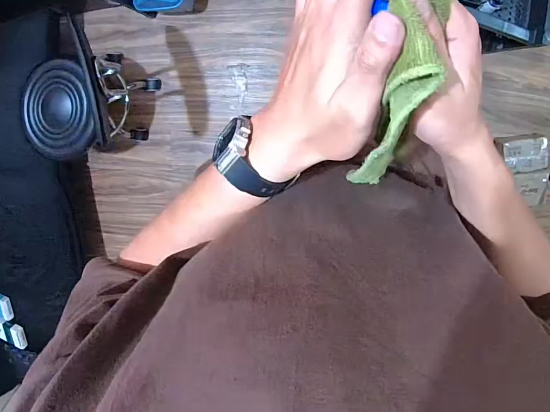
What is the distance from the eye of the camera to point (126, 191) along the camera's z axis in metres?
1.480

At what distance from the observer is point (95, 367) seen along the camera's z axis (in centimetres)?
18.4

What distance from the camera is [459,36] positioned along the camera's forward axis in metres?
0.188

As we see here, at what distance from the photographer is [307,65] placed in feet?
0.713

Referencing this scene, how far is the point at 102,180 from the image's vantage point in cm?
149.0

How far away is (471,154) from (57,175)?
1.315 meters

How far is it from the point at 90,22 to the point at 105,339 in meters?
1.493

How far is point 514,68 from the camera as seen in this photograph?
128.3 centimetres

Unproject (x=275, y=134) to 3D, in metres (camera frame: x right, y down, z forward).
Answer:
(0.000, -0.046, 0.249)

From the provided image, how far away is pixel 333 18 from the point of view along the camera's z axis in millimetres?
193

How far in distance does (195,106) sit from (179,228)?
1.154 metres

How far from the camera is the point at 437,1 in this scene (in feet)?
0.566

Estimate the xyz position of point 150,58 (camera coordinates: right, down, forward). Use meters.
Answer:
(-0.473, -0.540, 1.315)

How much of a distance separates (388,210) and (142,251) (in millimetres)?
214

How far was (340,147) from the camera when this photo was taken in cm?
22.5

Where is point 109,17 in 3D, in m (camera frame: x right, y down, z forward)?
(-0.659, -0.711, 1.274)
